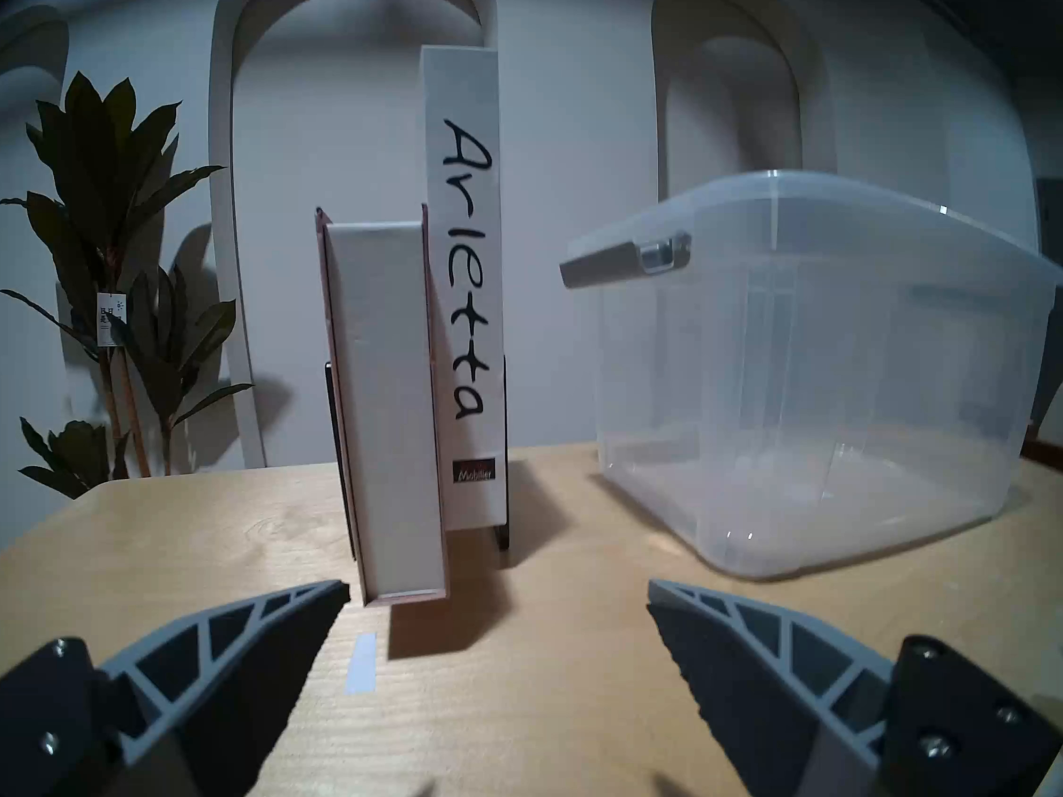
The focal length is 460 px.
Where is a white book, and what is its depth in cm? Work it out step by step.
Pixel: (464, 288)
Opposite edges: (458, 47), (475, 527)
Size in the image = √((475 - 458)² + (527 - 47)²) = 480 px
Physical size ≈ 27.0 cm
Distance from the camera = focal length · physical size / size in the image = 460 · 27.0 / 480 = 25.9 cm
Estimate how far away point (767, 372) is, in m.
0.235
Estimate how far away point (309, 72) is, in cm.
119.6
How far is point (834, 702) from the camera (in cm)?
6.0
